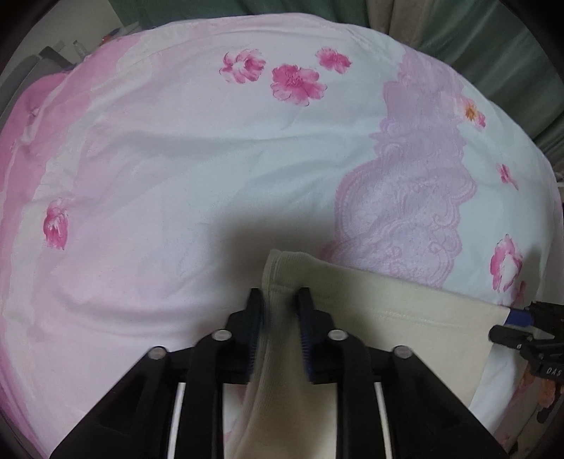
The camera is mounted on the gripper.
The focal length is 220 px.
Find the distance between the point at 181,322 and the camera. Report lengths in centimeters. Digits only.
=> 12.2
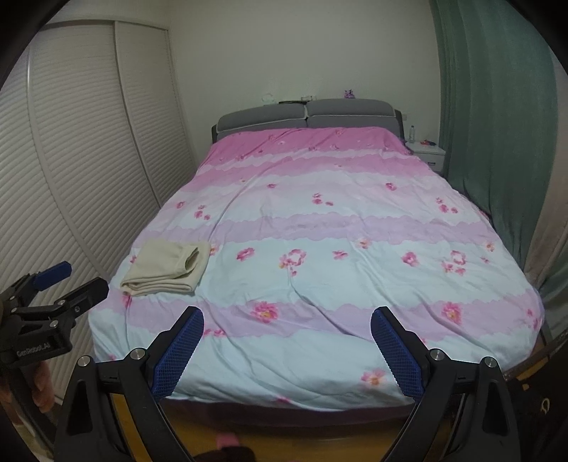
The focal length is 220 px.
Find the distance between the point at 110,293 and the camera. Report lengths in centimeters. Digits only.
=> 61.6
